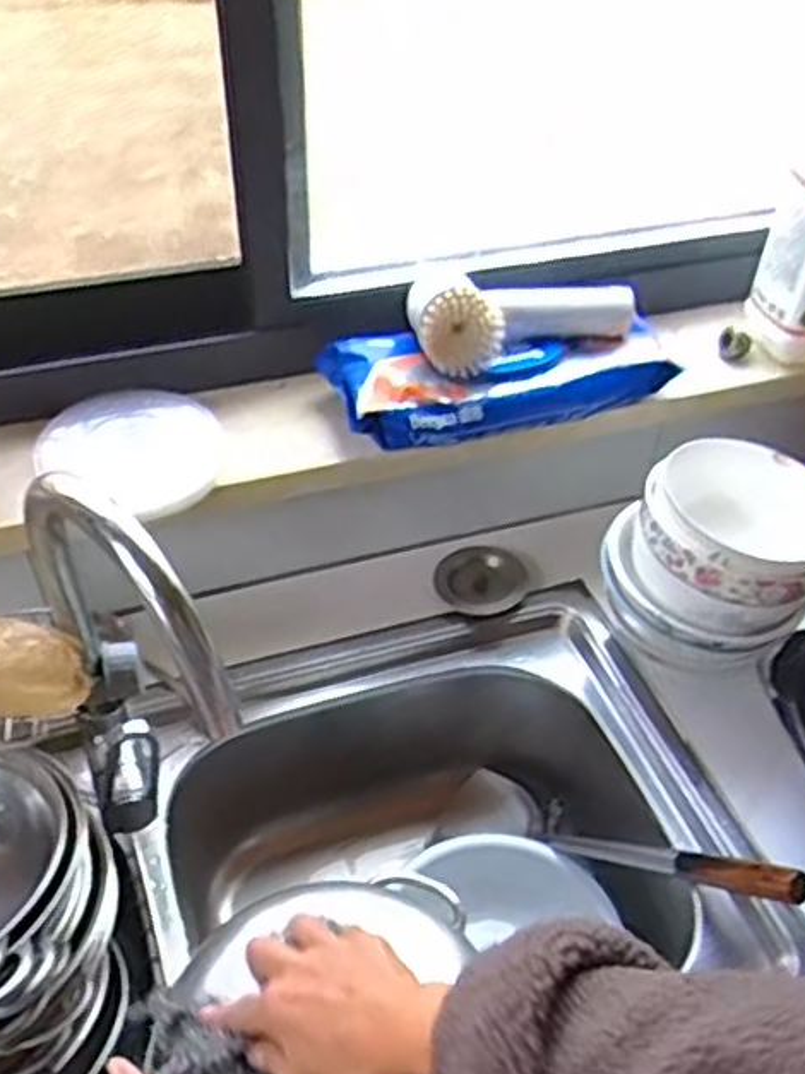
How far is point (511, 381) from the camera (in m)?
0.837
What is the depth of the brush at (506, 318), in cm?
84.2
